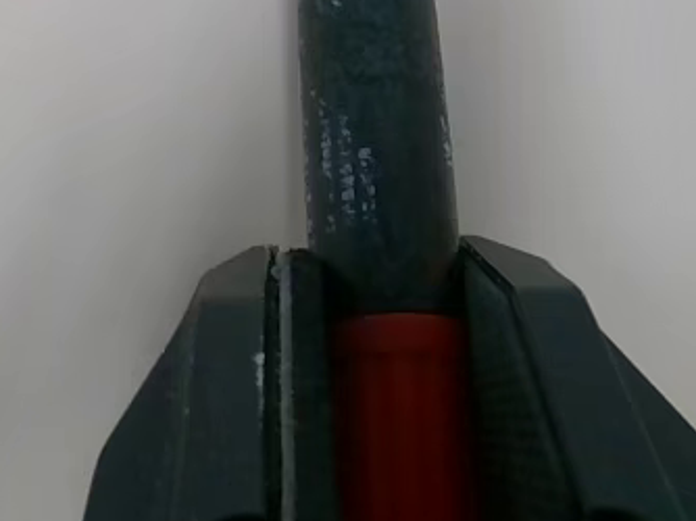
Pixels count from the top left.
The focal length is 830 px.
How far is the spot at pixel (32, 330) from where the picture was taken? In mm, please. Number only. -> 115
How far is the slim black red-capped marker near (365, 103) from where the picture was taken? In mm, please. Number only. -> 90
How far is the spot at pixel (353, 263) from where the picture was taken? In mm, please. Number only. -> 86
How far is the spot at pixel (407, 367) from where the picture was taken? In mm, please. Number only. -> 80
How far is the spot at pixel (153, 171) from where the picture was taken? In mm, please. Number only. -> 124
How far is the spot at pixel (224, 422) from where the picture was taken? In mm, please. Number only. -> 64
